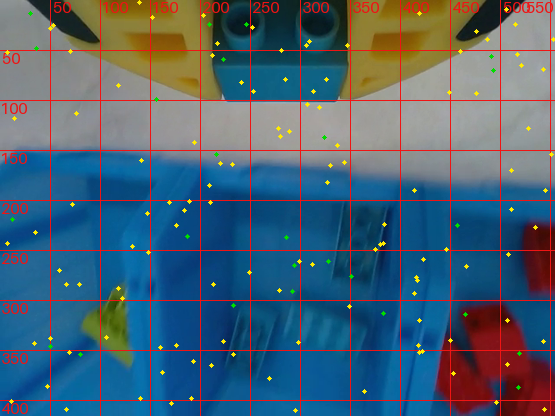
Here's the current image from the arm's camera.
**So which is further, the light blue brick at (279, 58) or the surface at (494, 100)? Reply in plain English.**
It's the surface at (494, 100).

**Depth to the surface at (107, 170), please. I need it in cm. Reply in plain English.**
Roughly 25.3 centimeters from the viewpoint.

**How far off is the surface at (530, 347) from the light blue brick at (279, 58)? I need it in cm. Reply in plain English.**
It comes to 30.1 centimeters.

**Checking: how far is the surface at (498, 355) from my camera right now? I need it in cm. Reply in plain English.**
Depth: 23.2 centimeters.

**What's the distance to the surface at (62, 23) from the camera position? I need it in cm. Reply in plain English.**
Close to 5.7 centimeters.

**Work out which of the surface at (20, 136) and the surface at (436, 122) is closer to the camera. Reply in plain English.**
The closer one is the surface at (436, 122).

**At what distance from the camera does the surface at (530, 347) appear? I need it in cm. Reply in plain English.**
25.7 centimeters.

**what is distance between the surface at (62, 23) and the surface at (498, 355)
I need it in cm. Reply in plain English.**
Roughly 28.8 centimeters in a straight line.

